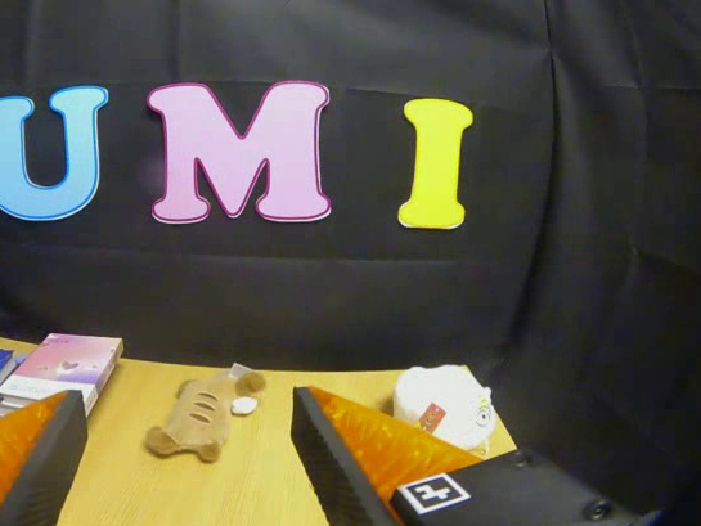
Input: whether the point at column 382, row 422 is farther from the viewer than the rounded white plush at column 444, row 398
Output: No.
Input: whether the point at column 80, row 129 is farther from the viewer than the tan plush toy at column 198, row 414
Output: Yes.
Input: whether the point at column 73, row 385 is farther from the viewer than the point at column 364, row 73
Output: No.
Input: whether the point at column 219, row 459 is farther from the viewer than the point at column 282, row 10
Output: No.
Input: What is the direct line distance between the tan plush toy at column 198, row 414 and the rounded white plush at column 444, row 398?
Output: Around 14.0 inches, point to point.
Input: Between the point at column 382, row 422 and the point at column 282, row 10, what's the distance?
Output: Estimated: 32.8 inches.
Input: Check whether the distance from the camera to the point at column 535, row 317 exceeds 60 inches.
Output: No.
